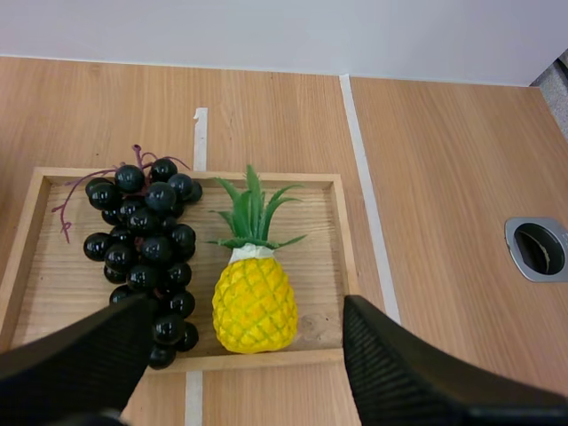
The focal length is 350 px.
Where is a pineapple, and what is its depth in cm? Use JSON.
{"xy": [255, 310], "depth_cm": 21.8}
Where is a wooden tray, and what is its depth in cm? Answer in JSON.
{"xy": [51, 287], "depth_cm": 26.0}
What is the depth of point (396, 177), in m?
0.359
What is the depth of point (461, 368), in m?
0.068
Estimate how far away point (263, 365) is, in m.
0.243
